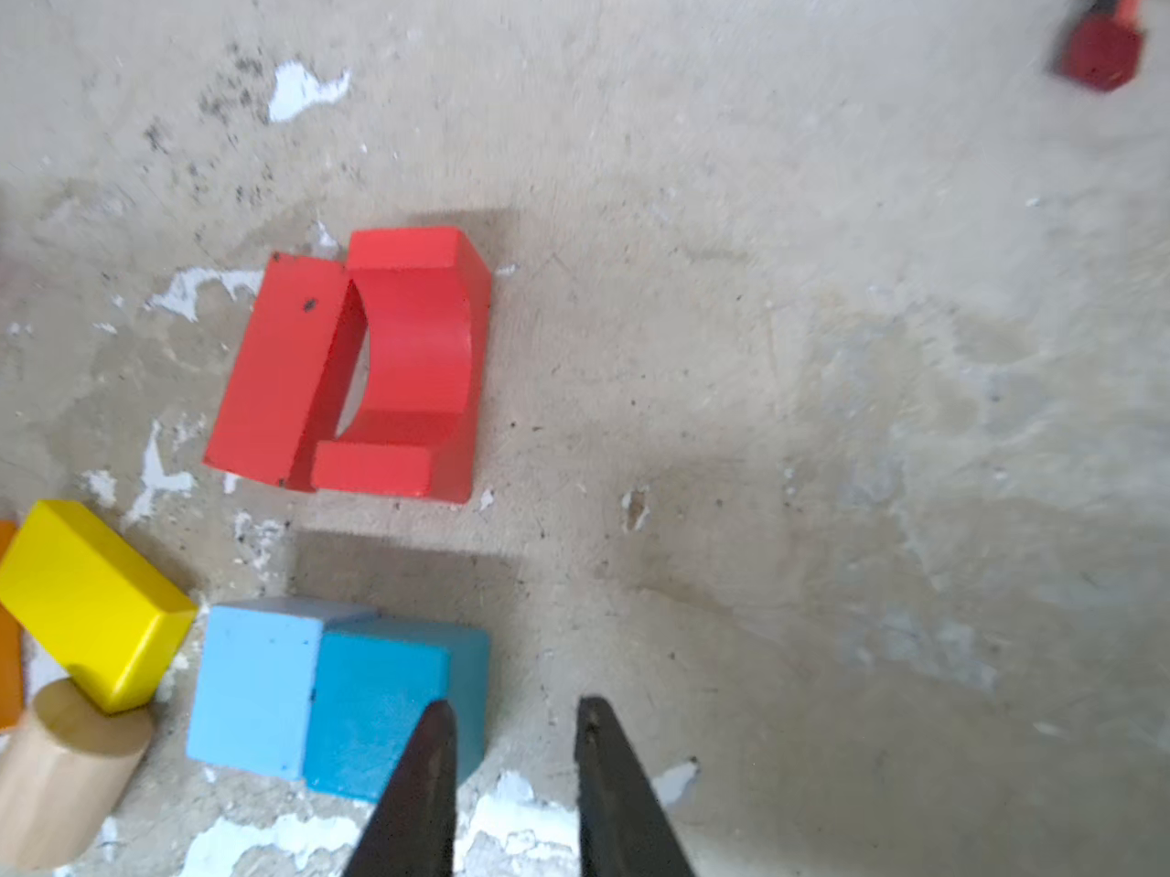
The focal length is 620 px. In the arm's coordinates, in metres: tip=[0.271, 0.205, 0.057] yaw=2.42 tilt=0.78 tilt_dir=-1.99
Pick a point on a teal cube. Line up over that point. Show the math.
Teal cube: at (377, 714)
Spot straight below the gripper: (570, 678)
Error right in the image ≈ -0.034 m
Error up in the image ≈ -0.003 m
Image right, in the arm's axes = (cos(yaw), sin(yaw)) = (cos(2.42), sin(2.42)) = (-0.751, 0.661)
Image up, in the arm's axes = (-sin(yaw), cos(yaw)) = (-0.661, -0.751)
Move = error right · image right + error up · image up = -0.034 · (-0.751, 0.661) + (-0.003) · (-0.661, -0.751) = (0.028, -0.020) m
Goal = tip + move = (0.271, 0.205) + (0.028, -0.020) = (0.299, 0.185) m
Distance to move = √(0.028² + (-0.020)²) = 0.034 m
Lined up already (within 0.02 m)? 0.034 ≥ 0.02, so no
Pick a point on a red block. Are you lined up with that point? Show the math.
Red block: at (285, 371)
Spot straight below the gripper: (570, 678)
Error right in the image ≈ -0.073 m
Error up in the image ≈ 0.072 m
Image right, in the arm's axes = (cos(yaw), sin(yaw)) = (cos(2.42), sin(2.42)) = (-0.751, 0.661)
Image up, in the arm's axes = (-sin(yaw), cos(yaw)) = (-0.661, -0.751)
Move = error right · image right + error up · image up = -0.073 · (-0.751, 0.661) + 0.072 · (-0.661, -0.751) = (0.007, -0.102) m
Goal = tip + move = (0.271, 0.205) + (0.007, -0.102) = (0.278, 0.103) m
Distance to move = √(0.007² + (-0.102)²) = 0.102 m
Lined up (within 0.02 m)? 0.102 ≥ 0.02, so no
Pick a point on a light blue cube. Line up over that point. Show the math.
Light blue cube: at (253, 687)
Spot straight below the gripper: (570, 678)
Error right in the image ≈ -0.064 m
Error up in the image ≈ 0.000 m
Image right, in the arm's axes = (cos(yaw), sin(yaw)) = (cos(2.42), sin(2.42)) = (-0.751, 0.661)
Image up, in the arm's axes = (-sin(yaw), cos(yaw)) = (-0.661, -0.751)
Move = error right · image right + error up · image up = -0.064 · (-0.751, 0.661) + 0.000 · (-0.661, -0.751) = (0.048, -0.042) m
Goal = tip + move = (0.271, 0.205) + (0.048, -0.042) = (0.319, 0.163) m
Distance to move = √(0.048² + (-0.042)²) = 0.064 m
Lined up already (within 0.02 m)? 0.064 ≥ 0.02, so no
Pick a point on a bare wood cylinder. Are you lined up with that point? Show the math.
Bare wood cylinder: at (59, 775)
Spot straight below the gripper: (570, 678)
Error right in the image ≈ -0.119 m
Error up in the image ≈ -0.021 m
Image right, in the arm's axes = (cos(yaw), sin(yaw)) = (cos(2.42), sin(2.42)) = (-0.751, 0.661)
Image up, in the arm's axes = (-sin(yaw), cos(yaw)) = (-0.661, -0.751)
Move = error right · image right + error up · image up = -0.119 · (-0.751, 0.661) + (-0.021) · (-0.661, -0.751) = (0.103, -0.063) m
Goal = tip + move = (0.271, 0.205) + (0.103, -0.063) = (0.374, 0.142) m
Distance to move = √(0.103² + (-0.063)²) = 0.121 m
Lined up (within 0.02 m)? 0.121 ≥ 0.02, so no
